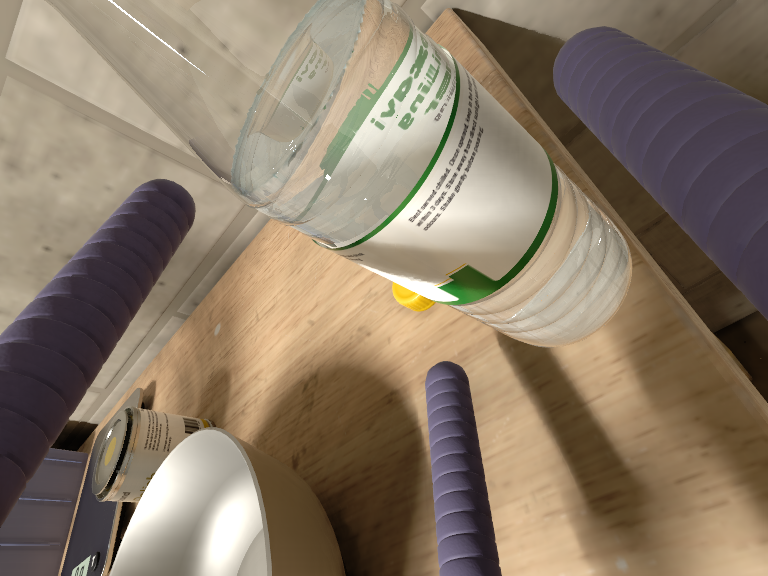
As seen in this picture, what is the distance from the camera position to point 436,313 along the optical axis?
24.6 centimetres

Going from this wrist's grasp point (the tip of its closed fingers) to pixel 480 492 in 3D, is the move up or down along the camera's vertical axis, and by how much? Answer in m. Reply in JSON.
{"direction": "down", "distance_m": 0.079}

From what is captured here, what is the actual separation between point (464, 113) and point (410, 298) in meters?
0.147

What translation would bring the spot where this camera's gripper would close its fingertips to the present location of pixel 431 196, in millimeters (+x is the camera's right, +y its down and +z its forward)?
(8, -5, -31)

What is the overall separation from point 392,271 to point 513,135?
51mm

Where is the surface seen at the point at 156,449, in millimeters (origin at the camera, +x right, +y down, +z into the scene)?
(-181, 128, 355)

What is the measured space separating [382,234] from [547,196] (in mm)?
53

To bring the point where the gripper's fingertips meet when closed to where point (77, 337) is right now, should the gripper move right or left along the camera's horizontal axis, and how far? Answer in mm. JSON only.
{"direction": "left", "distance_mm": 59}

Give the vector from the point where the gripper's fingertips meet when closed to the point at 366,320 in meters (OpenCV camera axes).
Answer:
(-0.015, 0.038, 0.152)

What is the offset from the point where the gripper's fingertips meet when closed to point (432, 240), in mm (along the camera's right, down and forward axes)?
(10, 4, -22)

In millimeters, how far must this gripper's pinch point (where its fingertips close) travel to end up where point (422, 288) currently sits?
19

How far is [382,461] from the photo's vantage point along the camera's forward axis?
0.238m

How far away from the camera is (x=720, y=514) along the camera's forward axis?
0.429 feet

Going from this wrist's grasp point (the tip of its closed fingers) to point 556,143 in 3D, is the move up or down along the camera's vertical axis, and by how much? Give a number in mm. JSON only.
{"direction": "up", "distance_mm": 58}

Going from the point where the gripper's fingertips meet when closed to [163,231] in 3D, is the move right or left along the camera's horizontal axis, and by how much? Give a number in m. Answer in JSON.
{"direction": "left", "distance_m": 0.058}

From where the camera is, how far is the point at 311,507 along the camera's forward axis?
0.211 metres

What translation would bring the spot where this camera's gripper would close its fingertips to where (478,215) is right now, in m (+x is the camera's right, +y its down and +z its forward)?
(0.022, -0.002, -0.022)

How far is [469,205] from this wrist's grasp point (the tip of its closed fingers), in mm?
31

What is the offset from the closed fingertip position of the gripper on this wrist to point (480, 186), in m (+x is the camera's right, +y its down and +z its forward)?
(0.021, -0.009, -0.025)

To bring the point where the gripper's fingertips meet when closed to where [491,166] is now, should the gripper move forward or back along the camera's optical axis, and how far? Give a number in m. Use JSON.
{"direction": "back", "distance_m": 0.025}
